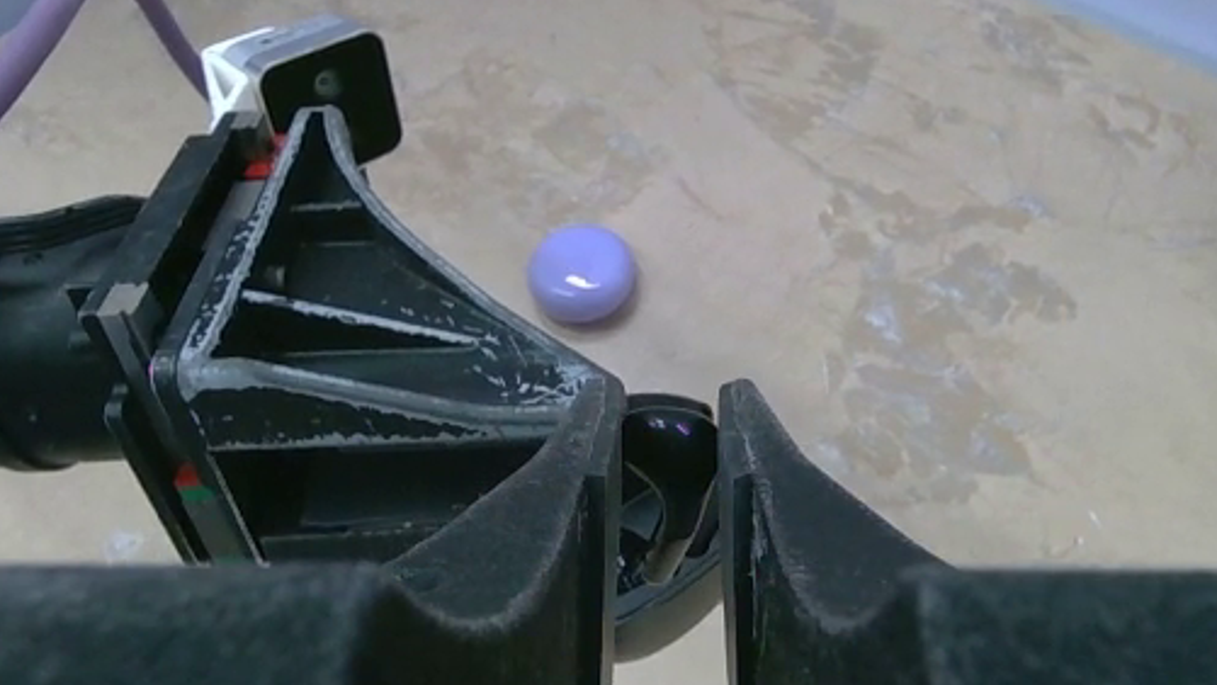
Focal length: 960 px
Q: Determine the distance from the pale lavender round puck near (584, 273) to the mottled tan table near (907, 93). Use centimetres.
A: 21.0
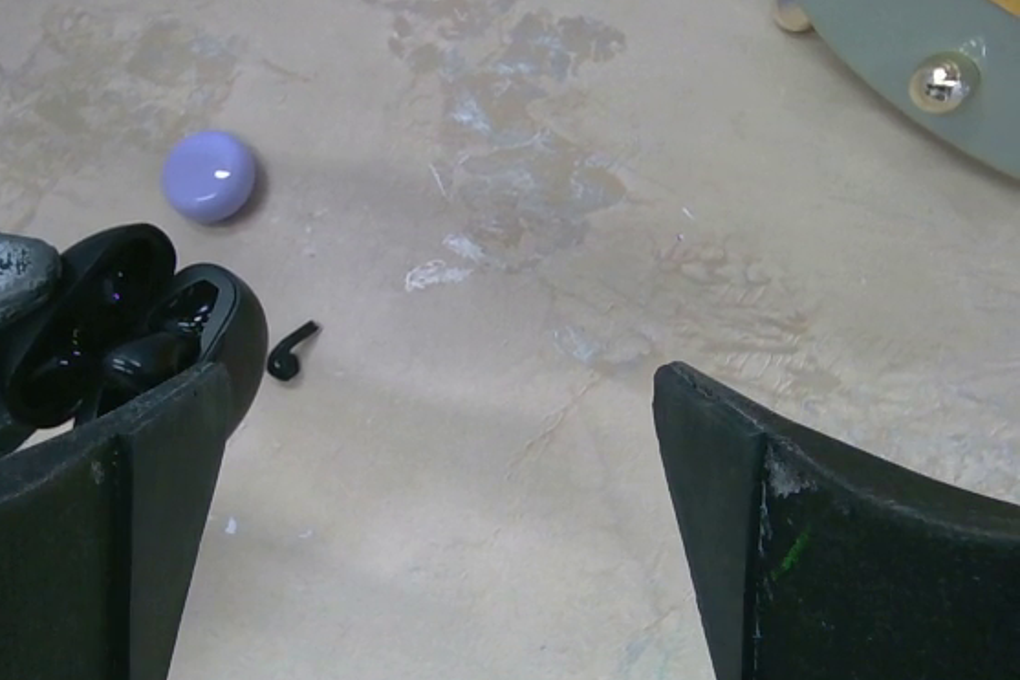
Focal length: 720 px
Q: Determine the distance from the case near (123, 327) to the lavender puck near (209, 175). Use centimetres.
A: 23.1
